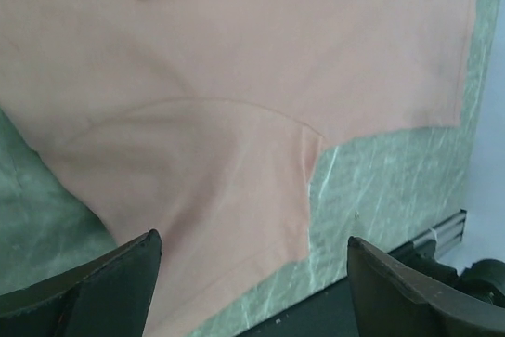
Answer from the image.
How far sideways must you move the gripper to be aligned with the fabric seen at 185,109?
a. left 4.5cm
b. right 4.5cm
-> a
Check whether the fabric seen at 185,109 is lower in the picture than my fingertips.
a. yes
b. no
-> b
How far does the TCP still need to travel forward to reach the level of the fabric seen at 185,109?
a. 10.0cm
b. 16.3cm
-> a
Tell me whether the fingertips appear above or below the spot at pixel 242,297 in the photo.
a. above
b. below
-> a
